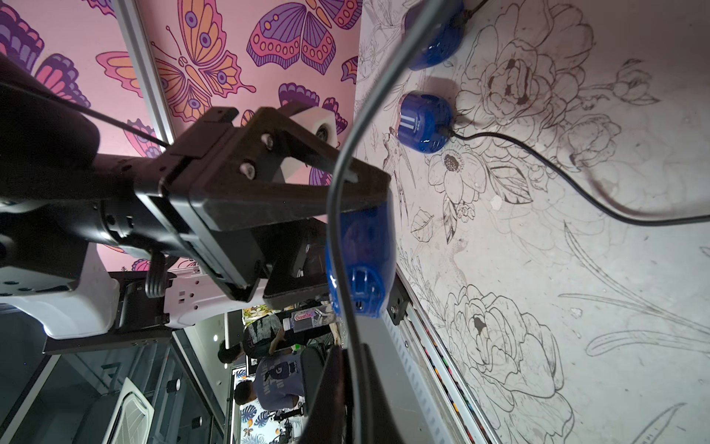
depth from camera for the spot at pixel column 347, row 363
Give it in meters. around 0.084 m
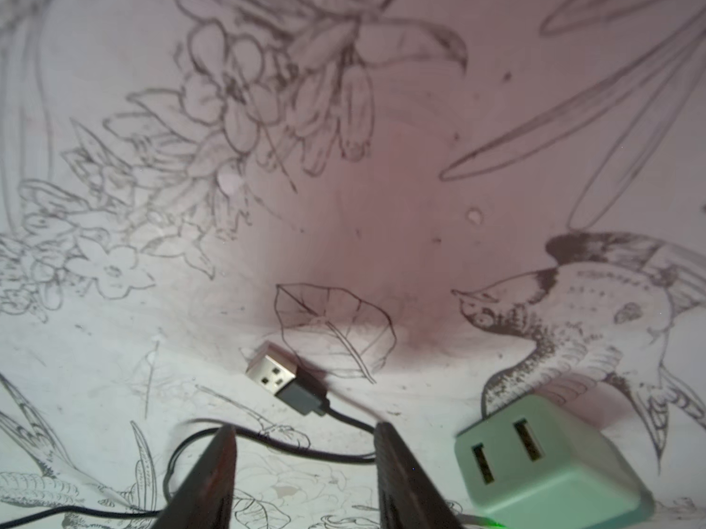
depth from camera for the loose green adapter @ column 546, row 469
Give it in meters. around 0.110 m
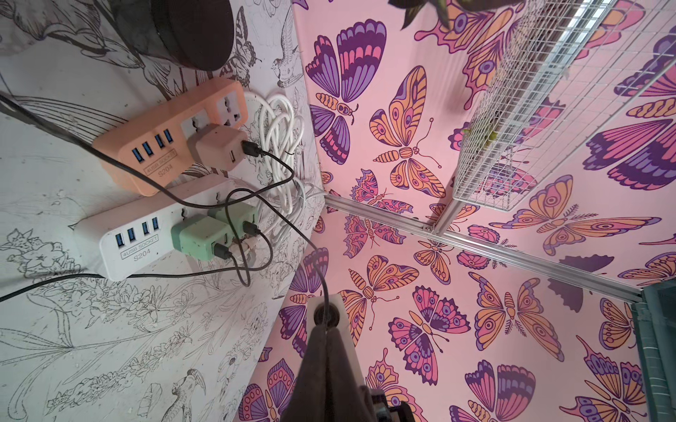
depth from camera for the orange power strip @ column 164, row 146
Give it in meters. around 0.218 m
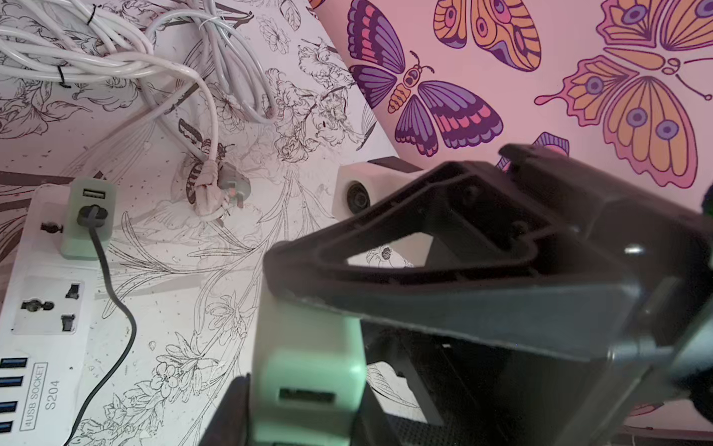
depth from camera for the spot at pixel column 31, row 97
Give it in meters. around 0.240 m
